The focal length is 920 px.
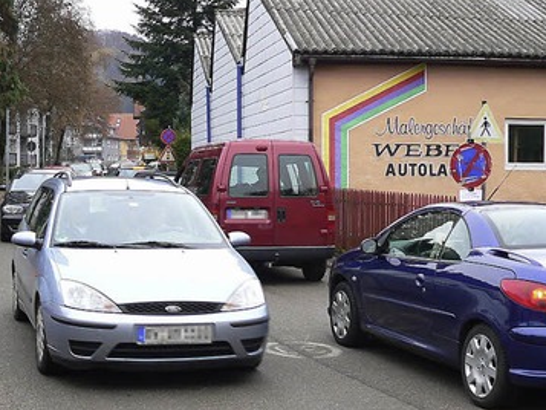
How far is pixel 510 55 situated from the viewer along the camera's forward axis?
64.3 ft

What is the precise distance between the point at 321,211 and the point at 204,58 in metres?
21.1

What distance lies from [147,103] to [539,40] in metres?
34.3

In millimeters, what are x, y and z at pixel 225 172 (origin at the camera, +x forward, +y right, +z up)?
(12452, -646, 448)

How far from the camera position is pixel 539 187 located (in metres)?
20.4

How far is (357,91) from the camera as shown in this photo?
62.6ft

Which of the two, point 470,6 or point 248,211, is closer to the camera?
point 248,211

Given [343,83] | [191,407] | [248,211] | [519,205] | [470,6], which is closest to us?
[191,407]

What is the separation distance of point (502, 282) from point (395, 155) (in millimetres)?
13568

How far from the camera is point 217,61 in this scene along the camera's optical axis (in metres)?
29.7

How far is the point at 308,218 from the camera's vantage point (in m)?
12.5

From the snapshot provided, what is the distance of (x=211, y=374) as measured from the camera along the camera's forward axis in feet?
23.2

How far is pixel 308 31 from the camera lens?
1970cm

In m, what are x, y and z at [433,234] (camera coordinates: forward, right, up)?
(7.31, 1.26, -0.24)

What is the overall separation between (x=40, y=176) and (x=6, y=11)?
1408 centimetres

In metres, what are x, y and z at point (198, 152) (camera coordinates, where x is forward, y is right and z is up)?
(13.78, -1.13, 0.80)

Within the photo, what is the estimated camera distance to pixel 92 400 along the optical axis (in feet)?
20.5

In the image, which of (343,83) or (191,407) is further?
(343,83)

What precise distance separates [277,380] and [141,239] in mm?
1608

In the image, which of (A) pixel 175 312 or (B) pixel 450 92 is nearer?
(A) pixel 175 312

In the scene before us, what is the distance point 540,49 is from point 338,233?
23.5 ft

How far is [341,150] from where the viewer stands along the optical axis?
19149mm

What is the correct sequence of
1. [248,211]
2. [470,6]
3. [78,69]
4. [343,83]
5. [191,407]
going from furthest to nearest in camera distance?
[78,69]
[470,6]
[343,83]
[248,211]
[191,407]
